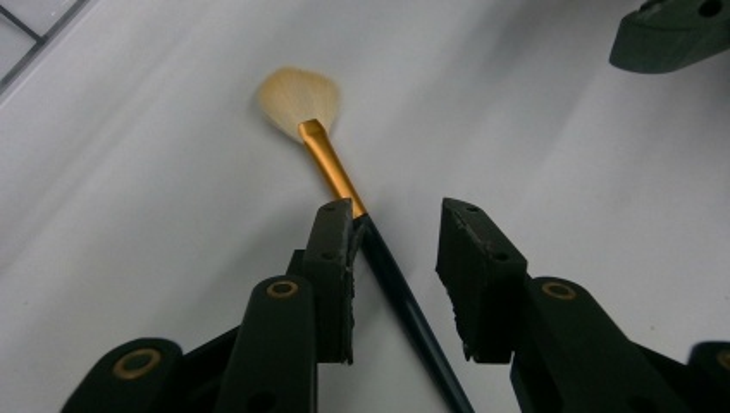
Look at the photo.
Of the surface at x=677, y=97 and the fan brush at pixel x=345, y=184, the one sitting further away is the surface at x=677, y=97.
